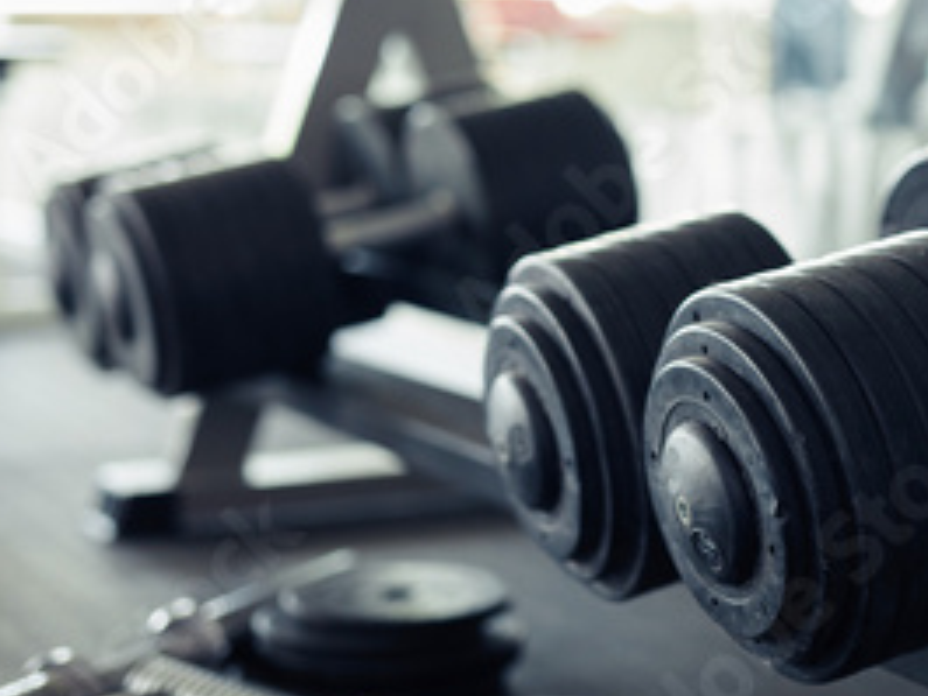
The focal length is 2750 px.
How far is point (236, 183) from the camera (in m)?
1.884
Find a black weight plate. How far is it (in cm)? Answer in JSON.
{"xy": [908, 438], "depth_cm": 117.7}
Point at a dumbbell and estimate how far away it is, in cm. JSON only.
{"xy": [912, 435], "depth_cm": 117.8}
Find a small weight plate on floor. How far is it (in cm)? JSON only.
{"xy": [393, 606], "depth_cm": 170.3}
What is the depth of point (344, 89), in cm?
220.7
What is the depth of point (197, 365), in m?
1.822
